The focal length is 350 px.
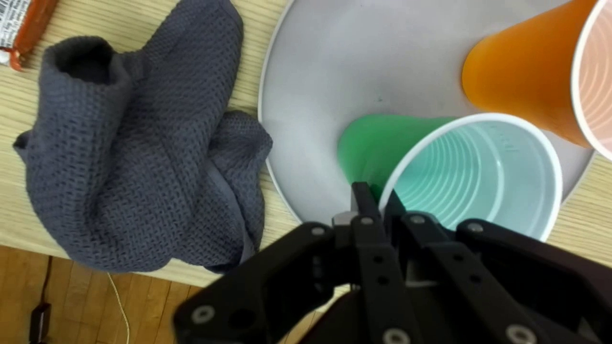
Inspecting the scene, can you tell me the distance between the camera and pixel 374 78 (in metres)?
0.257

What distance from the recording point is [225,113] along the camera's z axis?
0.828 feet

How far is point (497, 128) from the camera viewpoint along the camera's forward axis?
16.2 centimetres

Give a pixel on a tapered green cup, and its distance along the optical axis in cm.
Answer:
(450, 162), 22.4 cm

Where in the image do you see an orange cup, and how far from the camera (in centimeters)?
[528, 71], 18.7 centimeters

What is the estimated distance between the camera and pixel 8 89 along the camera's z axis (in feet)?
0.789

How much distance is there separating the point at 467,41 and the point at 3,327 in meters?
1.791

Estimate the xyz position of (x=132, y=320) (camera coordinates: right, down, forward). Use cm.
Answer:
(-69.4, 58.6, 138.6)

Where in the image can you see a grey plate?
(325, 91)

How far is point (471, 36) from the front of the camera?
10.04 inches

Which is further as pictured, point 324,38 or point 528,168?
point 324,38

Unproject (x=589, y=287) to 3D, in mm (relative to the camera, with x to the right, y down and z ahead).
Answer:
(74, 30, 92)

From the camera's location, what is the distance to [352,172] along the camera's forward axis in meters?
0.219

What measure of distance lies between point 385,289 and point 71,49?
18.9 centimetres

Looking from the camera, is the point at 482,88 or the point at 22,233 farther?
the point at 22,233

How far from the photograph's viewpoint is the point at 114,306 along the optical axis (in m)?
1.360

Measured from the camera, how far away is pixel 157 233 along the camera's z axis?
0.753 ft

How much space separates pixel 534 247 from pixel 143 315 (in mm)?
1562

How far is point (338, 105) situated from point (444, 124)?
0.124 meters

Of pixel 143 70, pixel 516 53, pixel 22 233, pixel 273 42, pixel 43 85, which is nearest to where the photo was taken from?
pixel 43 85
